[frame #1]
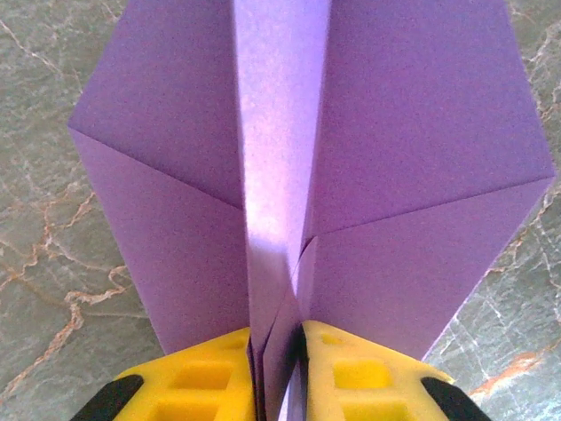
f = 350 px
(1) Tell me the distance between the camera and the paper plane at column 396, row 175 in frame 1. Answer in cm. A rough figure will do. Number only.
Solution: 9
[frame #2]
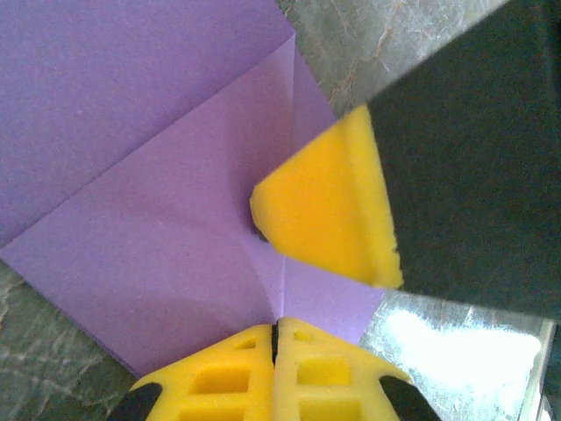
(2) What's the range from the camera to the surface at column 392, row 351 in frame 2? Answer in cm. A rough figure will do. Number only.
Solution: 13
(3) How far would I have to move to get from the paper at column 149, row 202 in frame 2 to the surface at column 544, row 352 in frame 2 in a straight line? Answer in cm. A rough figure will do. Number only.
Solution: 30
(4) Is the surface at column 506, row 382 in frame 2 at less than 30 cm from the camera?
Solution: Yes.
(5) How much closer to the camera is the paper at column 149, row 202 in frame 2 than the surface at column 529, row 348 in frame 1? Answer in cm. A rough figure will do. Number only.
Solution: 3
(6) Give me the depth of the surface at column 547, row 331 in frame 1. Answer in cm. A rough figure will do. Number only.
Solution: 11
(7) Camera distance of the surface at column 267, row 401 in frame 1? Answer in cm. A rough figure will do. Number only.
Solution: 7
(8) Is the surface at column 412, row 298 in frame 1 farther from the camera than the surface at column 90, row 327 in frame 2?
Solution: Yes.
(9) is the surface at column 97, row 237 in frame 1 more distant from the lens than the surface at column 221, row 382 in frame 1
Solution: Yes.
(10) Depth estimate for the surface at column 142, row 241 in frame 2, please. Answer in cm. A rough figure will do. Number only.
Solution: 7
